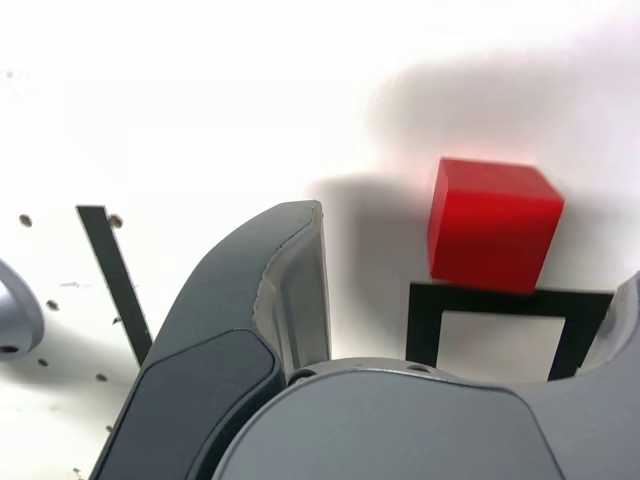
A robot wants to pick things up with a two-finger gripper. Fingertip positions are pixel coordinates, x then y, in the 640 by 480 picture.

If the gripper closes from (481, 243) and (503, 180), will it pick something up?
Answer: No

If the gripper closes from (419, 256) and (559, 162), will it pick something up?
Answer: Yes

